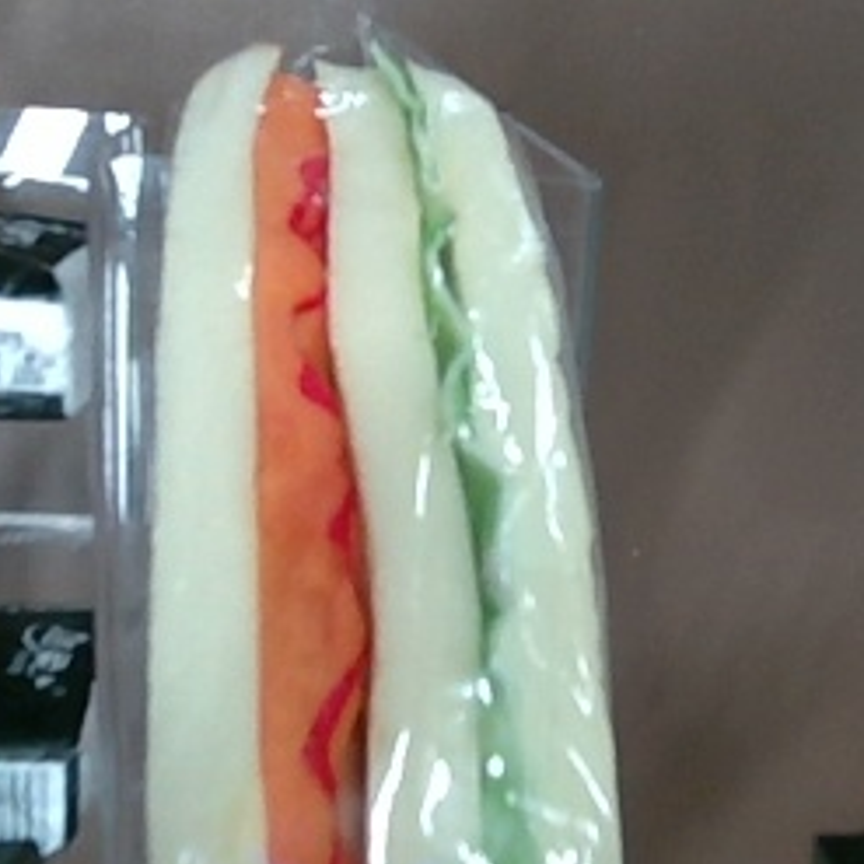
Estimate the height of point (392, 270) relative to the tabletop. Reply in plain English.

Its height is 0.183 metres.

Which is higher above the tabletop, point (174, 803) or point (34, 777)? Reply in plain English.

It's point (174, 803).

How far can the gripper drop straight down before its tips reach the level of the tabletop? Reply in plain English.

The drop is 0.223 metres.

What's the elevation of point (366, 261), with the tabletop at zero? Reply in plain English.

Its height is 0.182 metres.

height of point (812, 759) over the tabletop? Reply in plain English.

It's 0.000 metres up.

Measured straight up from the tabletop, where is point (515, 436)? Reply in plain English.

It's 0.199 metres up.

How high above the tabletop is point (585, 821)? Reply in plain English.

Its height is 0.230 metres.

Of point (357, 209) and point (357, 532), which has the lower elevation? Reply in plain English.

Point (357, 209) is lower.

